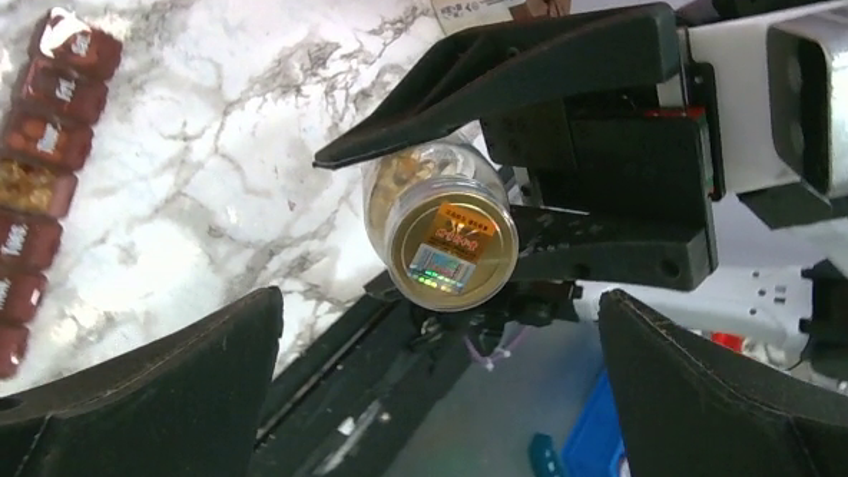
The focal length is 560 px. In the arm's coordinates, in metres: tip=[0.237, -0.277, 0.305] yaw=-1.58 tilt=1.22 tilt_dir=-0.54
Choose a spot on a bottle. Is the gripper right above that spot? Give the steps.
Bottle: pixel (440, 229)
Going straight down, the gripper lands at: (45, 279)
Error right in the picture ≈ 0.010 m
Error up in the picture ≈ 0.018 m
Picture right, in the arm's axes = (cos(yaw), sin(yaw)) = (cos(-1.58), sin(-1.58)) = (-0.009, -1.000)
Picture up, in the arm's axes = (-sin(yaw), cos(yaw)) = (1.000, -0.009)
Move = error right * picture right + error up * picture up = 0.010 * (-0.009, -1.000) + 0.018 * (1.000, -0.009) = (0.018, -0.010) m
Target = tip + move = (0.237, -0.277) + (0.018, -0.010) = (0.255, -0.287) m
Distance to move = sqrt(0.018^2 + (-0.010)^2) = 0.021 m
Lined up (within 0.02 m)? 0.021 >= 0.02, so no
